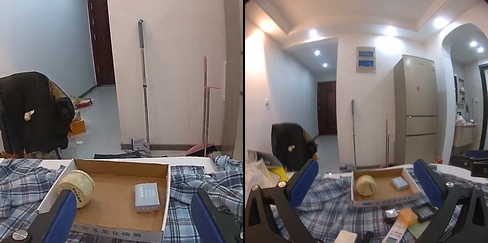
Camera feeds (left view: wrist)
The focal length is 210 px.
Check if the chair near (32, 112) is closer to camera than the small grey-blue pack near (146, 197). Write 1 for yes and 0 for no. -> 0
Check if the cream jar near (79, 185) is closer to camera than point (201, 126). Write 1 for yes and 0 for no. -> 1
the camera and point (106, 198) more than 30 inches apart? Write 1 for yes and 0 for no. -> 0
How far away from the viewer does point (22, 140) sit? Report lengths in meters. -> Estimated at 1.610 meters.
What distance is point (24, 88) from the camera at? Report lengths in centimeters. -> It's roughly 149.5 centimeters from the lens.
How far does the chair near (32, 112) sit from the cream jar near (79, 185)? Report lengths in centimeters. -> They're about 130.2 centimeters apart.
